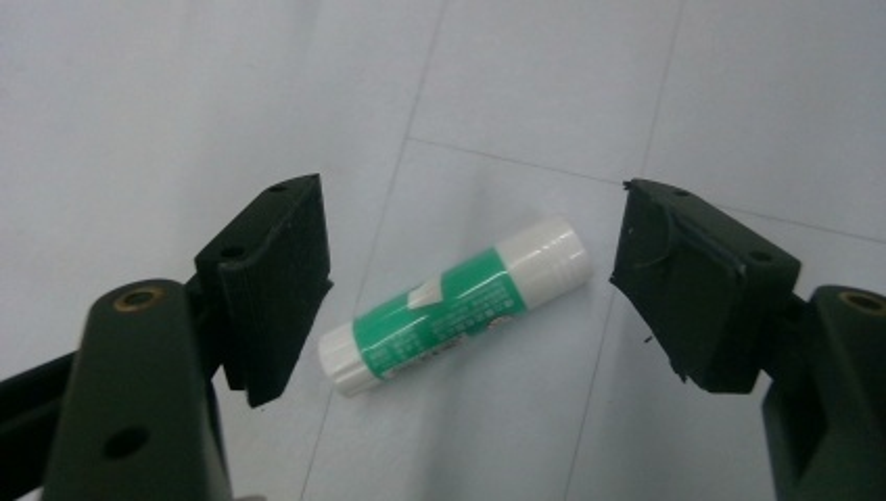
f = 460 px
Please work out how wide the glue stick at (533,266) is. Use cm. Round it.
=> 2
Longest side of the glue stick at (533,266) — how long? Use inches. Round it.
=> 4
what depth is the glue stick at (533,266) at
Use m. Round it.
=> 0.15
